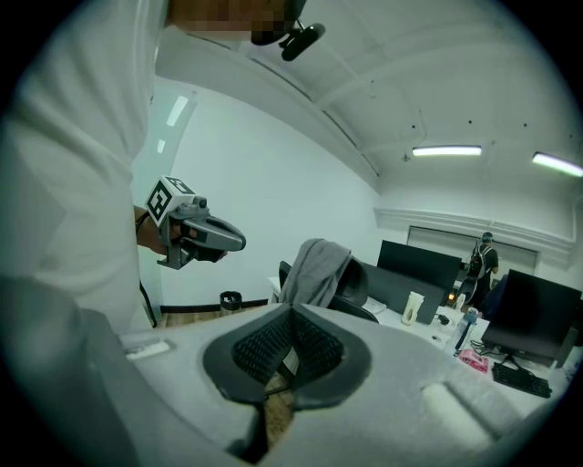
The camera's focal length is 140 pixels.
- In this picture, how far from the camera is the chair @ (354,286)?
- 18.2 inches
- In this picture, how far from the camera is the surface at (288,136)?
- 73.9 inches
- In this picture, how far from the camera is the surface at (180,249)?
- 7.4 inches
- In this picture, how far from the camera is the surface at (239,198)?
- 63.2 inches
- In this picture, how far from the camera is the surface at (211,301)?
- 60.3 inches
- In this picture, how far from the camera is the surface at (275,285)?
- 39.5 inches
